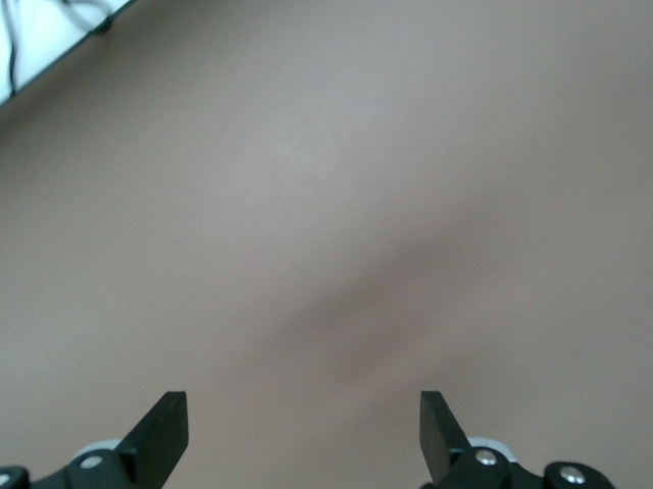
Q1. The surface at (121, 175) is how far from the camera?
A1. 51.4 centimetres

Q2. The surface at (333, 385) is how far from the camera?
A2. 55.8 centimetres

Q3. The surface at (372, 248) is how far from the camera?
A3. 52.7 centimetres

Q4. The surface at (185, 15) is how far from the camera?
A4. 48.3 centimetres

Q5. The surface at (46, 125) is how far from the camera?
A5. 50.5 centimetres

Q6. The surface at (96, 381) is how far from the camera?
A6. 55.9 centimetres

